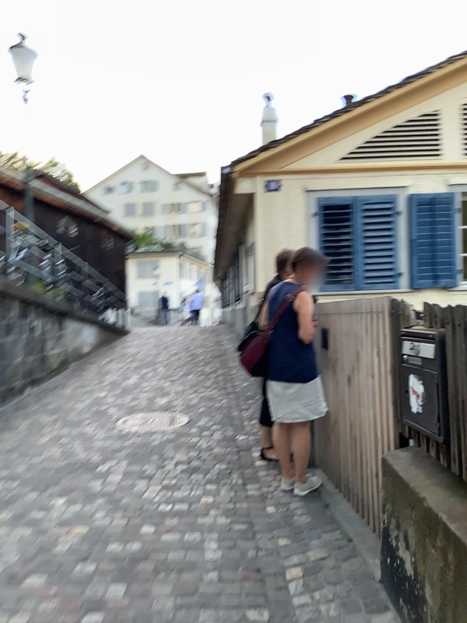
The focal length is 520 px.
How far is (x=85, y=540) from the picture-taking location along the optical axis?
9.01 ft

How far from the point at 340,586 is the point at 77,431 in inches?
119

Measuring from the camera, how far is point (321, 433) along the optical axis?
365 cm

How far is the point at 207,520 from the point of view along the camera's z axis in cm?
298

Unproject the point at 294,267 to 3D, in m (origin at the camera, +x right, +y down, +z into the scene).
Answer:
(0.41, -0.25, 3.44)

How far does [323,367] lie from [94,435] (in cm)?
225

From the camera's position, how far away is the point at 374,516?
2.45m

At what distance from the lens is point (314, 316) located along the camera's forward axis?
336 centimetres

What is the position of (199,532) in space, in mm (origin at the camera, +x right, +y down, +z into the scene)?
(-181, 1248, 2838)

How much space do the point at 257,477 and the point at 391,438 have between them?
5.15ft

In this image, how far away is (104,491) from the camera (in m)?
3.38

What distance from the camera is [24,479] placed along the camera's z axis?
11.7ft

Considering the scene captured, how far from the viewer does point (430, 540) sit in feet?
5.59

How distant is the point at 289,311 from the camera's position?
133 inches

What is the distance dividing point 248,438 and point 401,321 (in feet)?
8.82

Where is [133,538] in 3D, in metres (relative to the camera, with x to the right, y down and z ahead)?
(-0.53, 1.25, 2.78)

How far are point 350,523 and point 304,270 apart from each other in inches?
60.7

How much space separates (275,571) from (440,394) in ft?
4.10
